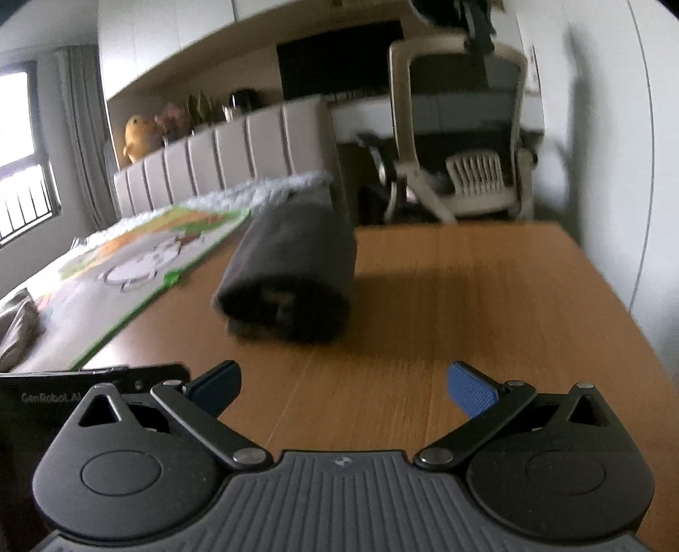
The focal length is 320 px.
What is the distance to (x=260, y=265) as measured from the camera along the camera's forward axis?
23.2cm

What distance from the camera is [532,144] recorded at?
1.05 meters

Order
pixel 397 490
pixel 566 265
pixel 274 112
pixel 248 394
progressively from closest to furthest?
pixel 397 490
pixel 248 394
pixel 566 265
pixel 274 112

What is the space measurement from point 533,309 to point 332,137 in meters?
1.25

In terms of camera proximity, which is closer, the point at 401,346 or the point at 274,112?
the point at 401,346

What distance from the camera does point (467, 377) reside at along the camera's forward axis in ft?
0.37

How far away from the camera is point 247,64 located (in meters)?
1.53

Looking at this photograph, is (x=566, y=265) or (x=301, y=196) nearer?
(x=566, y=265)

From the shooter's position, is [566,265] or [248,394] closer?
[248,394]

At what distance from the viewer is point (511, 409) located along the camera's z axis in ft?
0.23

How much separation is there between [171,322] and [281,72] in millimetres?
1688

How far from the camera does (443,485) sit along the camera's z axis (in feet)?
0.15

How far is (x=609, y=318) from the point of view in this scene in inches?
8.13

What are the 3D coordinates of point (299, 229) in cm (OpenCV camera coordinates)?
(-3.8, -5.2, 27.1)

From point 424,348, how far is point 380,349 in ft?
0.11

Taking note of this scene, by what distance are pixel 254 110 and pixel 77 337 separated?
5.887 ft

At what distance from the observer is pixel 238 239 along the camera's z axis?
634mm

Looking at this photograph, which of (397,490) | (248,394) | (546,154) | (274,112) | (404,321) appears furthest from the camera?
(274,112)

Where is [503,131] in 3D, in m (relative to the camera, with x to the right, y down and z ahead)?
(0.509, -0.498, 0.820)

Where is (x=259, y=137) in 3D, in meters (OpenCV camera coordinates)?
(-0.372, -0.666, 1.247)

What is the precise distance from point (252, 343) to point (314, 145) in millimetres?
1144

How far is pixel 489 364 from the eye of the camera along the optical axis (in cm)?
19.9

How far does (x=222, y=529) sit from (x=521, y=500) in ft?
0.16
